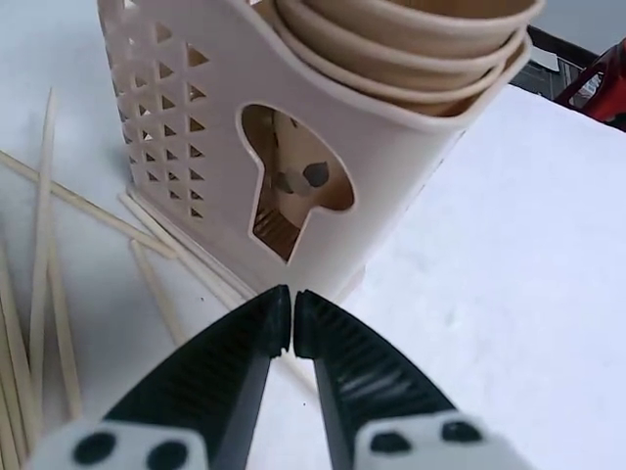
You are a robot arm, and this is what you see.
Query: What's the distance from my viewpoint to the point at (431, 140) (centimetres)?
Result: 11.8 cm
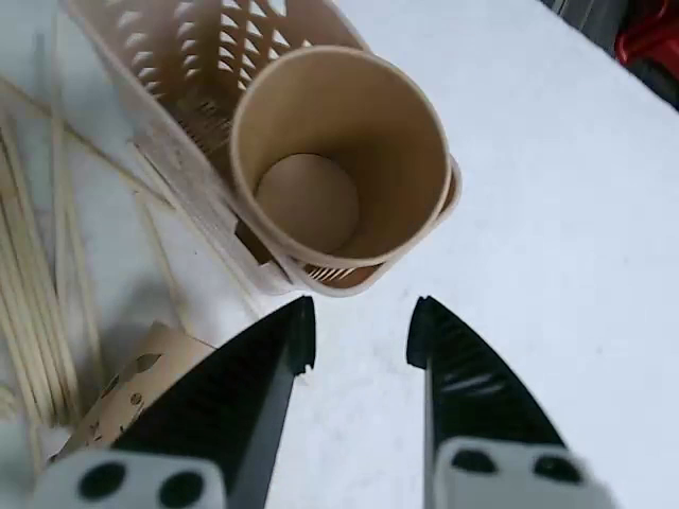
Query: What's the distance from my viewpoint to the point at (401, 483) (centimetres)?
Result: 32.8 cm
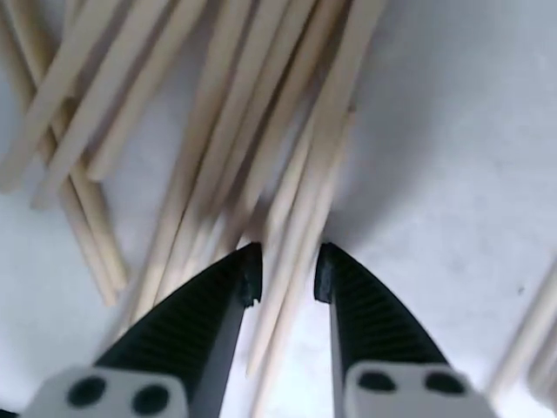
Query: What's the distance from my viewpoint to the point at (114, 13) (centimetres)?
Result: 9.2 cm
